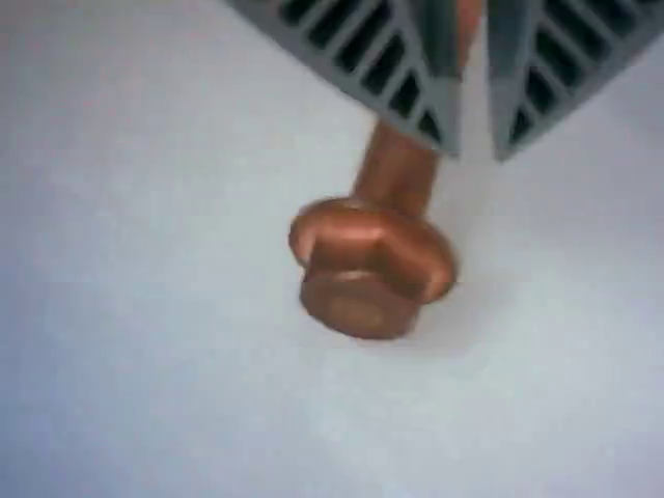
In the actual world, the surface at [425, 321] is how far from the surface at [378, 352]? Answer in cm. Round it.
It comes to 2 cm.
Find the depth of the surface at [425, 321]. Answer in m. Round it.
It's 0.17 m away.
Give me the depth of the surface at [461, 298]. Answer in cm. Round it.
16 cm or so.
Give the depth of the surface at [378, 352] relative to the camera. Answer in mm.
I'd say 174 mm.
